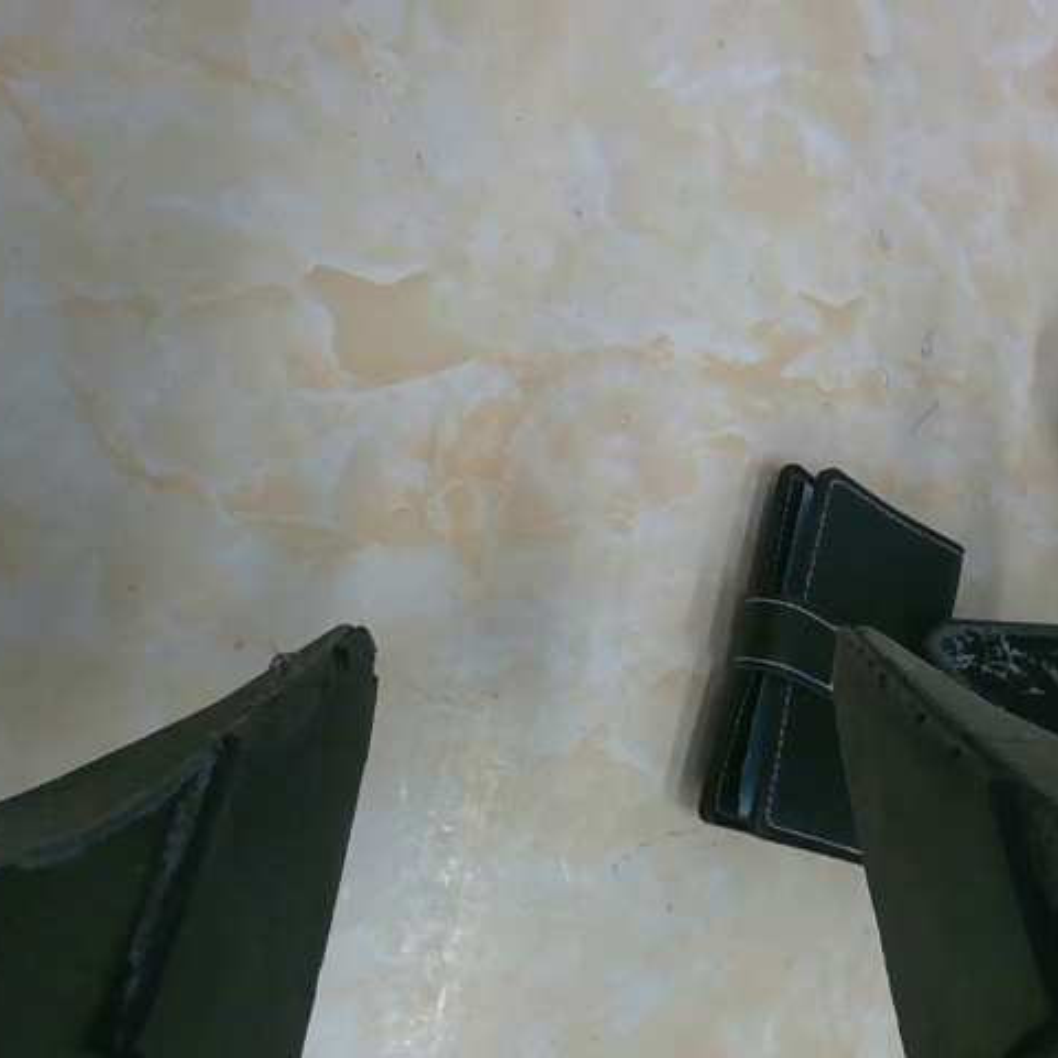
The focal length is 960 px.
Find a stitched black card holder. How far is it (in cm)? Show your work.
Location: (849, 567)
Edge pixels: (780, 840), (875, 496)
Span in pixels = √((875 − 780)² + (840 − 496)²) = 357 px
Actual span ≈ 10.2 cm
Depth = focal length × actual span ÷ span in pixels = 960 × 10.2 ÷ 357 = 27.4 cm
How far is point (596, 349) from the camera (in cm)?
25.7
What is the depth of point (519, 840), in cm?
23.6
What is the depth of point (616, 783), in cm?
25.1
